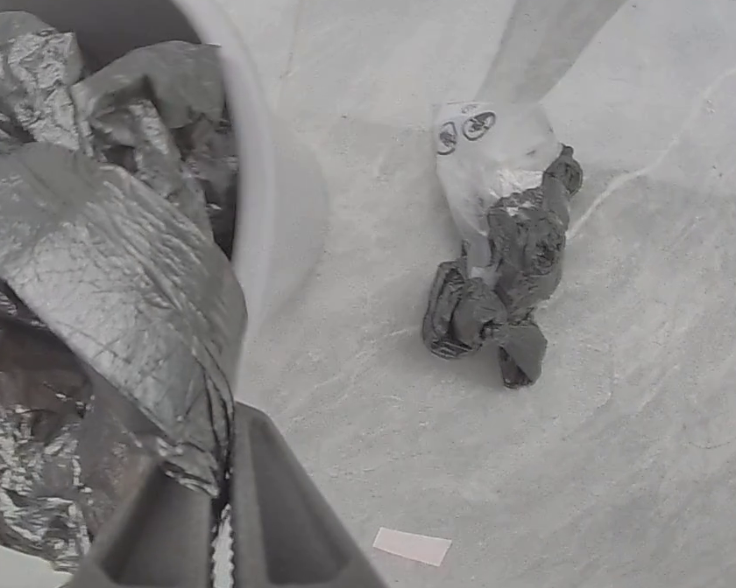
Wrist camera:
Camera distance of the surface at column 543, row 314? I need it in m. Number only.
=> 0.358
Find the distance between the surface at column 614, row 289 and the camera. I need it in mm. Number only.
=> 351
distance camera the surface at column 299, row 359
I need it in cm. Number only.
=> 37.7
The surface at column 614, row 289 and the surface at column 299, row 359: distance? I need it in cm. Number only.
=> 24.8
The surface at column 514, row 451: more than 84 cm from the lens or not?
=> no
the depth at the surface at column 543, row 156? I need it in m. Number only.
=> 0.279
